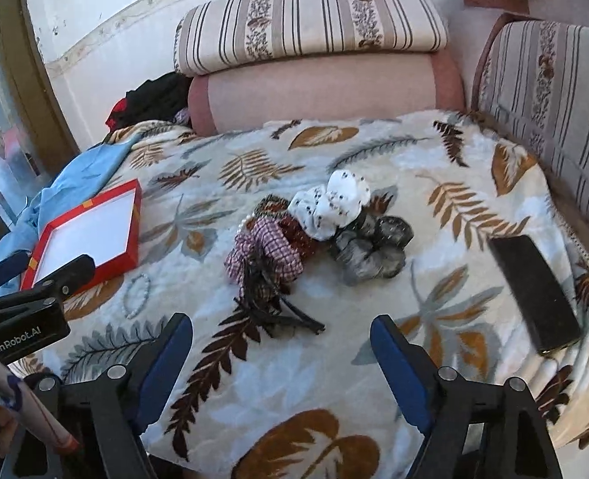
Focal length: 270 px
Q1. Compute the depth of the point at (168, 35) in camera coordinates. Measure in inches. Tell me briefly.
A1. The camera is separated from the point at (168, 35) by 29 inches.

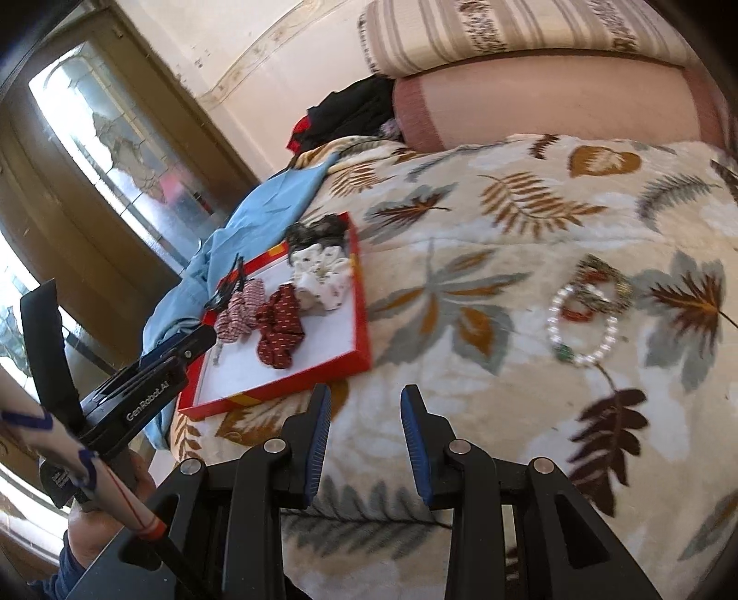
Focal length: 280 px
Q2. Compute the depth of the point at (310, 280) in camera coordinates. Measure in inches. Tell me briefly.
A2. The camera is separated from the point at (310, 280) by 11 inches.

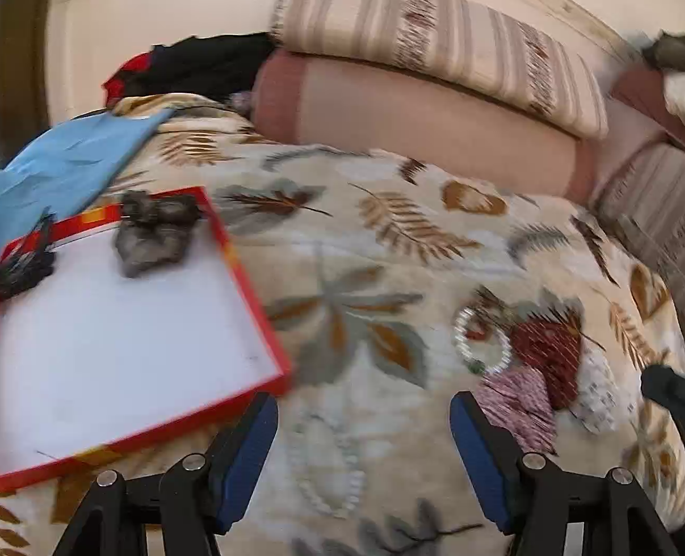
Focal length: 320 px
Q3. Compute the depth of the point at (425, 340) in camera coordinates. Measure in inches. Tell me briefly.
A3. The camera is separated from the point at (425, 340) by 10 inches.

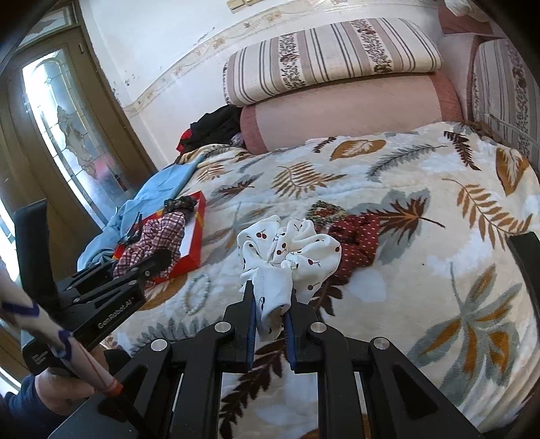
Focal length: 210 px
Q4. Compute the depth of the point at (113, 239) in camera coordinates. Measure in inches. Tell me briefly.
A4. The camera is separated from the point at (113, 239) by 19 inches.

